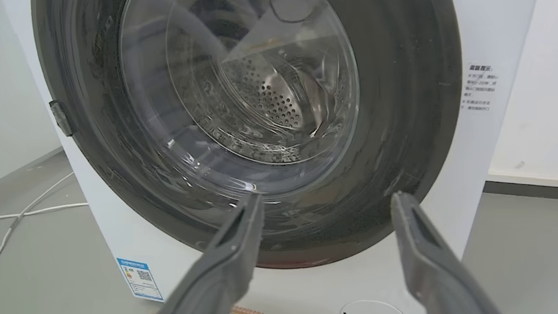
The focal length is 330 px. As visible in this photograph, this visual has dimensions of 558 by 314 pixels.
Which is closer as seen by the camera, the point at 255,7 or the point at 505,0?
the point at 505,0

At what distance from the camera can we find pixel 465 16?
303 millimetres

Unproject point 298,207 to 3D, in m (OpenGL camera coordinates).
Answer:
(0.026, -0.067, -0.438)

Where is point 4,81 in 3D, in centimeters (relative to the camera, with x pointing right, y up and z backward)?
(-87.8, 24.0, -116.3)

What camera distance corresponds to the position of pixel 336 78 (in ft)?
1.283

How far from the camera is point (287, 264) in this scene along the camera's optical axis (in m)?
0.465

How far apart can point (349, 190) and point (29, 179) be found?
4.607 feet

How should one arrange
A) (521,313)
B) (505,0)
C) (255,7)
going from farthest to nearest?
1. (521,313)
2. (255,7)
3. (505,0)

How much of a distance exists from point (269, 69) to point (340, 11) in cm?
14.3

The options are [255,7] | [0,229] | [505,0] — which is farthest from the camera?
[0,229]

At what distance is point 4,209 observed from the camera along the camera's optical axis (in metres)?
1.169

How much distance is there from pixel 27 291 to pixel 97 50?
2.334 feet

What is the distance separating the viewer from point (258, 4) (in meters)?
0.389

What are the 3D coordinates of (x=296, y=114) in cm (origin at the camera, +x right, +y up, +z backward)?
(2.5, 5.9, -45.7)

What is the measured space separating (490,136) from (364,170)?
144 mm

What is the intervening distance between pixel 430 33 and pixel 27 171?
158.1cm

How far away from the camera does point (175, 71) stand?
47.9 cm

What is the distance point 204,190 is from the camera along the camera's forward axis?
49.1cm

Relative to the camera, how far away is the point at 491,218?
87.6 cm

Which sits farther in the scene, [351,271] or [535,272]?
[535,272]

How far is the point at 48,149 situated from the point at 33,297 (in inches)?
27.78

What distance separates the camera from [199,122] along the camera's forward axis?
1.671ft

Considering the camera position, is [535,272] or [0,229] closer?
[535,272]
